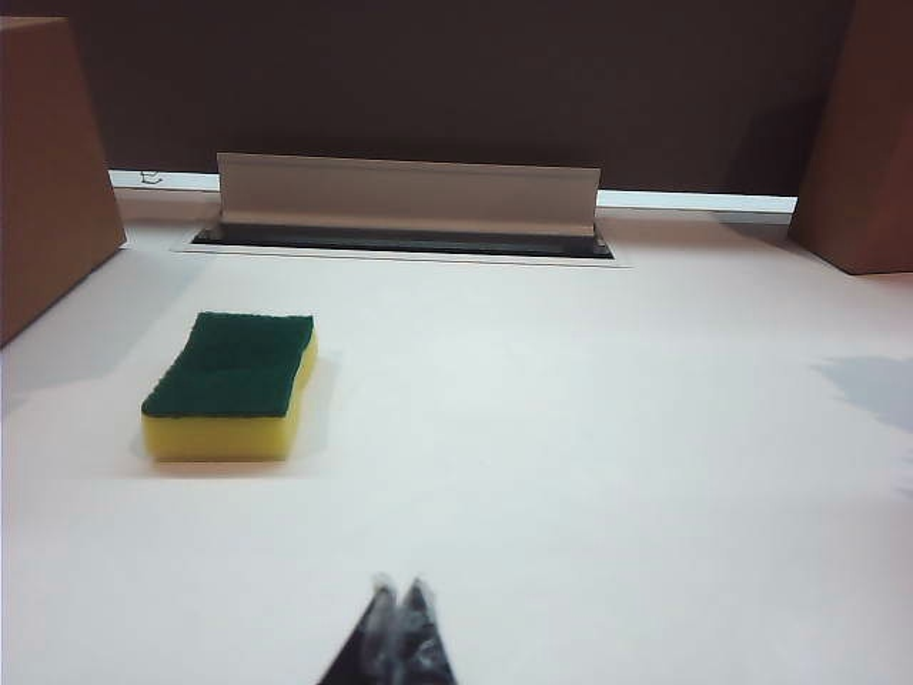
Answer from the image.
**Question:** Say how far the tool tip is from the sponge at pixel (234, 387). (Unit: centimeters) No need to be exact.
**Answer:** 27

